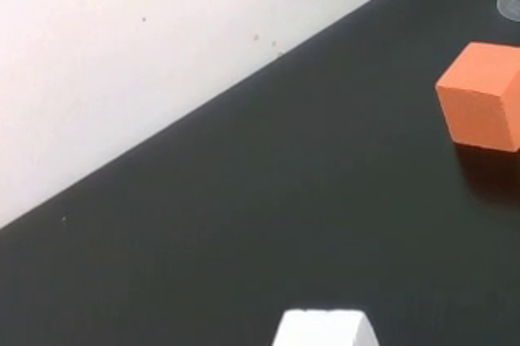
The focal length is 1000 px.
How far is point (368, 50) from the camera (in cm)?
61.7
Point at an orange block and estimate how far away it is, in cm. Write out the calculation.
Pixel: (492, 93)
Opposite edges: (485, 146), (498, 44)
Size in pixels = √((498 - 485)² + (146 - 44)²) = 103 px
Real size ≈ 5.0 cm
Distance from the camera = focal length × real size / size in pixels = 1000 × 5.0 / 103 = 48.5 cm
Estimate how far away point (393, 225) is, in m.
0.478
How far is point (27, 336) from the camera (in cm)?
49.1
